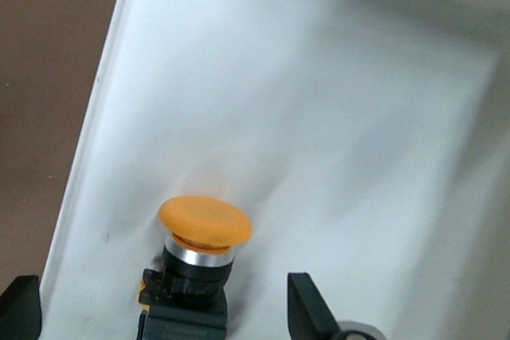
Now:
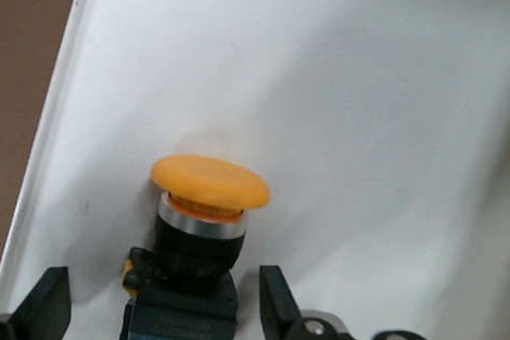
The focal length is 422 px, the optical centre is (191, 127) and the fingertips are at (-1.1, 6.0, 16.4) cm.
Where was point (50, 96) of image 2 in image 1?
[78, 152]
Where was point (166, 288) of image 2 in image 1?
[171, 304]
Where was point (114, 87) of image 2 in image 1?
[128, 141]
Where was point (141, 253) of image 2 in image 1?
[152, 274]
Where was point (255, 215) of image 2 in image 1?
[244, 242]
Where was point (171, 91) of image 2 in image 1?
[175, 143]
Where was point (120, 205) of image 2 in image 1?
[135, 234]
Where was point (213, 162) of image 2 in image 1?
[208, 202]
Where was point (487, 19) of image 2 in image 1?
[435, 77]
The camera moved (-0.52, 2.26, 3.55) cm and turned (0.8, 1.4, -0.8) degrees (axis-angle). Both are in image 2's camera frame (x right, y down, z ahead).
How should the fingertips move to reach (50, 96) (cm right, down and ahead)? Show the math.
Same point in image 1: (78, 152)
Lens distortion: small
Corrected for the turn = (78, 152) rotated by (-0.8, -1.4, 0.8) degrees = (66, 156)
Shift in y = 156 − 96 = 60 px
Pixels from centre = 156 − 127 = 29 px
Depth = (focal length × move down − pixels from centre × move ahead) ÷ shift = (422 × 2.26 − 29 × 3.55) ÷ 60 = (953.72 − 102.95) ÷ 60 = 850.77 ÷ 60 = 14.2 cm
Right of the camera = (x − centre x) × depth ÷ focal length = (50 − 191) × 14.2 ÷ 422 = -4.7 cm
Down from the camera = (y − centre y) × depth ÷ focal length = (96 − 127) × 14.2 ÷ 422 = -1.0 cm
From the fingertips = (right, down, depth) − fingertips = (-4.7, -1.0, 14.2) − (-1.1, 6.0, 16.4) = (-3.6, -7.0, -2.2) cm
Is that point where the fingertips would close? no
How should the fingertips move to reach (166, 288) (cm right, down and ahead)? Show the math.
Same point in image 1: (171, 304)
Lens distortion: small
Corrected for the turn = (171, 304) rotated by (-0.8, -1.4, 0.8) degrees = (158, 311)
Shift in y = 311 − 288 = 23 px
Pixels from centre = 311 − 127 = 184 px
Depth = (focal length × move down − pixels from centre × move ahead) ÷ shift = (422 × 2.26 − 184 × 3.55) ÷ 23 = (953.72 − 653.2) ÷ 23 = 300.52 ÷ 23 = 13.1 cm
Right of the camera = (x − centre x) × depth ÷ focal length = (166 − 191) × 13.1 ÷ 422 = -0.8 cm
Down from the camera = (y − centre y) × depth ÷ focal length = (288 − 127) × 13.1 ÷ 422 = 5.0 cm
From the fingertips = (right, down, depth) − fingertips = (-0.8, 5.0, 13.1) − (-1.1, 6.0, 16.4) = (0.3, -1.0, -3.3) cm
Is that point where the fingertips would close? maybe
